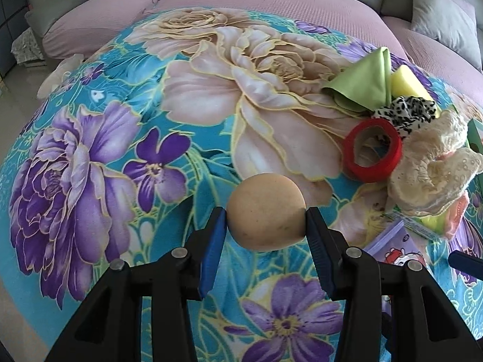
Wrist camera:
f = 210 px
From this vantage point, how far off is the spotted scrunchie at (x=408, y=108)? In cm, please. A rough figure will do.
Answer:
Estimated at 17 cm.
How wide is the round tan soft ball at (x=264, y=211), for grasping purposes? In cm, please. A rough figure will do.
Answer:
4 cm
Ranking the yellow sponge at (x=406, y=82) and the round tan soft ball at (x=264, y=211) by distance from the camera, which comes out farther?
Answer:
The farther one is the yellow sponge.
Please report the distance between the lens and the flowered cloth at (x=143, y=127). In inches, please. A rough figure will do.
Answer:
The depth is 7 in.
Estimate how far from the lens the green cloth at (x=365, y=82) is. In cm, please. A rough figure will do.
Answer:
About 20 cm from the camera.
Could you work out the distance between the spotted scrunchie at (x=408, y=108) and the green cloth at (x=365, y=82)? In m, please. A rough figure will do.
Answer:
Just about 0.05 m.
